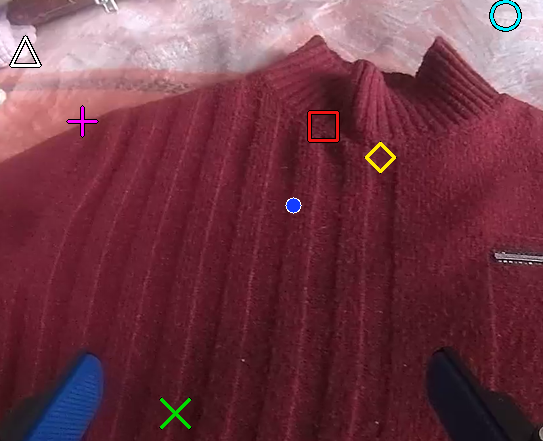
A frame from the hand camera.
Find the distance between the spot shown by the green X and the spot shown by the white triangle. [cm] 42.8 cm
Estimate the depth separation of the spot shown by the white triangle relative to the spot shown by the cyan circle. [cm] 5.4 cm
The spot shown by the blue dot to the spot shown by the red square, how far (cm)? 5.9 cm
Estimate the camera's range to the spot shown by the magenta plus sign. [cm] 27.8 cm
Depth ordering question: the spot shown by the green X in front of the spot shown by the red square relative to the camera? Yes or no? Yes
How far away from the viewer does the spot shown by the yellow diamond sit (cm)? 21.2 cm
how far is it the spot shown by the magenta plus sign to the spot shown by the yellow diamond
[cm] 21.7 cm
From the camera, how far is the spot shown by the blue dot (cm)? 20.2 cm
